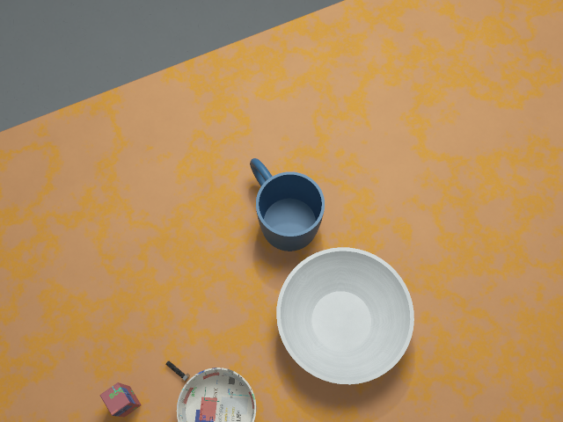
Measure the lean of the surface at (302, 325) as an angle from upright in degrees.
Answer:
approx. 42 degrees
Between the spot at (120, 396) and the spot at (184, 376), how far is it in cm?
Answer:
approx. 7.6 centimeters
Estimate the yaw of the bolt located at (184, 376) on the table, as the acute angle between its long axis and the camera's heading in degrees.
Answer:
approx. 52 degrees
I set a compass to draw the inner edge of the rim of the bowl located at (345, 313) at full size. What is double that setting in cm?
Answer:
approx. 13.9 centimeters
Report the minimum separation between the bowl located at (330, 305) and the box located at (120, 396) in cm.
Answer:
approx. 16.6 centimeters
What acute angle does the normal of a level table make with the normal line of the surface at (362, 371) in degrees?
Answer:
approx. 55 degrees
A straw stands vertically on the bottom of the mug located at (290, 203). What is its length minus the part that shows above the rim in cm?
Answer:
approx. 6.6 centimeters
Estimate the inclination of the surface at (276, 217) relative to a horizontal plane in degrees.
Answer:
approx. 0 degrees
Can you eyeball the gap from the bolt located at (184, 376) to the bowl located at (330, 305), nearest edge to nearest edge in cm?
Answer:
approx. 11.5 centimeters
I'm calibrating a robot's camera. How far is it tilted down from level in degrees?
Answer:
approx. 70 degrees
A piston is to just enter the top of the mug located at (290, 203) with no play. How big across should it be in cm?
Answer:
approx. 6.9 centimeters
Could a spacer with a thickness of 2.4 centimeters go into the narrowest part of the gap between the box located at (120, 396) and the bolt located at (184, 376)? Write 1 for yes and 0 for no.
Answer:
1
